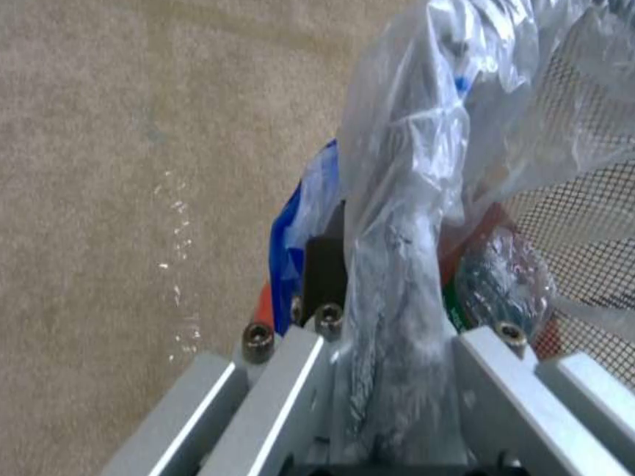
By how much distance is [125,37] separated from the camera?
56.0 centimetres

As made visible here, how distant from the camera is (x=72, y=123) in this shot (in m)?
0.476

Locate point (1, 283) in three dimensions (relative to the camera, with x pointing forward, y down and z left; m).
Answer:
(0.383, 0.036, 0.335)

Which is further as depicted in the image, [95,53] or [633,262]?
[95,53]

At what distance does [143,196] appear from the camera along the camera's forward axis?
1.556 feet

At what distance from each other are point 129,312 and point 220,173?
19.2cm

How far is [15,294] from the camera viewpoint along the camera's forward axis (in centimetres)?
38.4

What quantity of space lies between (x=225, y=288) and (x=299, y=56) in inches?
16.25

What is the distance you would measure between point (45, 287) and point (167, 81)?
0.284 metres

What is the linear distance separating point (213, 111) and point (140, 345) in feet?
0.960

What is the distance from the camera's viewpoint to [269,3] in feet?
2.417

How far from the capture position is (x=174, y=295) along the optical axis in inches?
17.47

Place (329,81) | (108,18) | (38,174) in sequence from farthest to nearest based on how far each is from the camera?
(329,81) → (108,18) → (38,174)

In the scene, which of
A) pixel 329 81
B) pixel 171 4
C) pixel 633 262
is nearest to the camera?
pixel 633 262

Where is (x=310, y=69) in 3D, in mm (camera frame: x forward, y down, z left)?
(710, -252, 14)

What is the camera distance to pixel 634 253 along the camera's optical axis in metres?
0.202

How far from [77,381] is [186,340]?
110mm

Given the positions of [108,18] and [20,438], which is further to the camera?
[108,18]

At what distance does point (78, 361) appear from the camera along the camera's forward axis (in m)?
0.383

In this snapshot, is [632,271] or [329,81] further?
[329,81]

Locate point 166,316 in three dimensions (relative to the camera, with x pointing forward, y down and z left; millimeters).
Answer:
(431, 70, 180)

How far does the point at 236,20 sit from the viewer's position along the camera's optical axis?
0.677m

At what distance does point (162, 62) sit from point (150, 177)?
170mm
